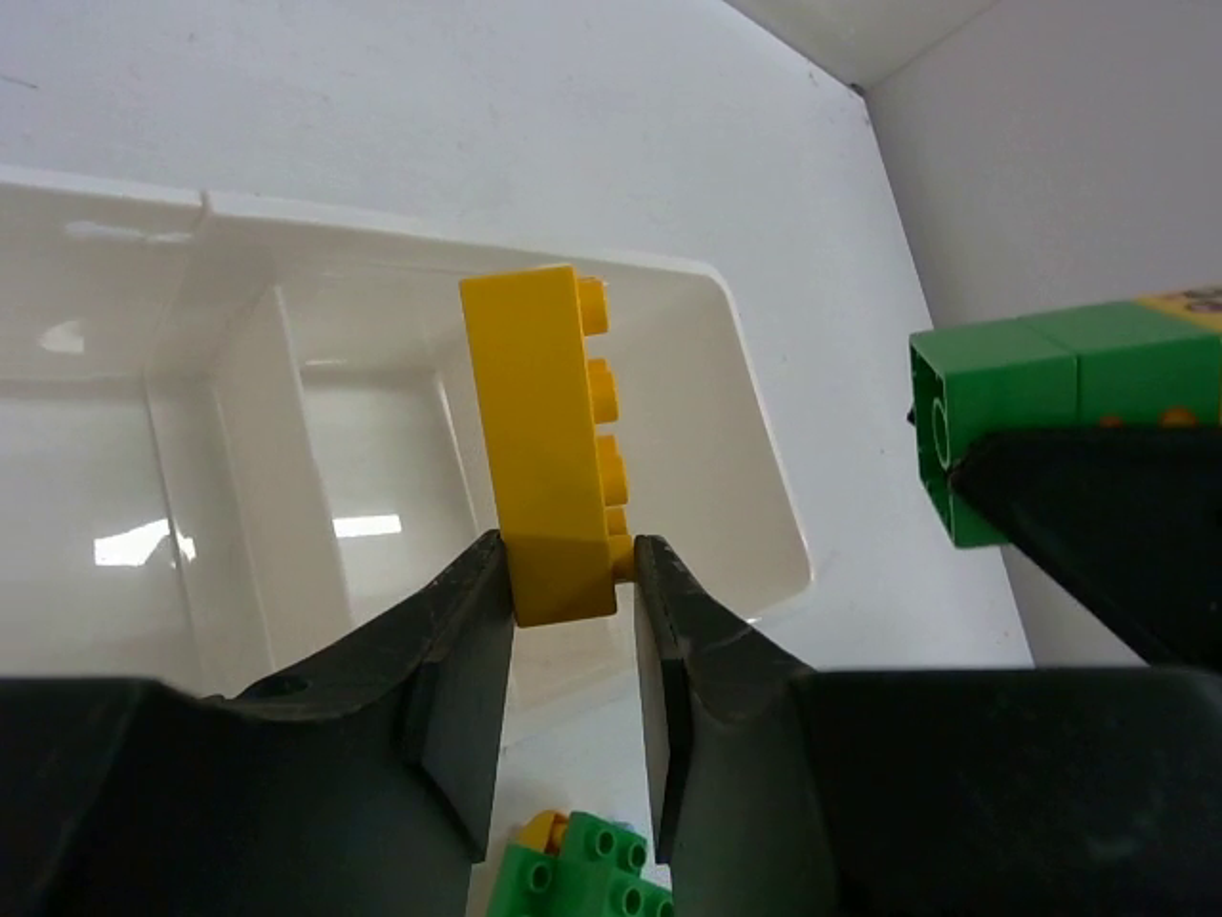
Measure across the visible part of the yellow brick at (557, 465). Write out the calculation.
True size: about 6.2 cm
Endpoints: (530, 272), (579, 619)
Apparent size = sqrt((579 - 530)^2 + (619 - 272)^2) = 350 px
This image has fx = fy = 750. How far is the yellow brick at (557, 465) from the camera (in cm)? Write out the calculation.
Distance = focal length * true size / apparent size = 750 * 6.2 / 350 = 13.3 cm
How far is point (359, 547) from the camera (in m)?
0.266
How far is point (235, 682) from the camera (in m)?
0.227
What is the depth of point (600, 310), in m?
0.131
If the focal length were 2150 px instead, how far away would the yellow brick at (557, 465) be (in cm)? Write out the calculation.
Distance = focal length * true size / apparent size = 2150 * 6.2 / 350 = 38.1 cm
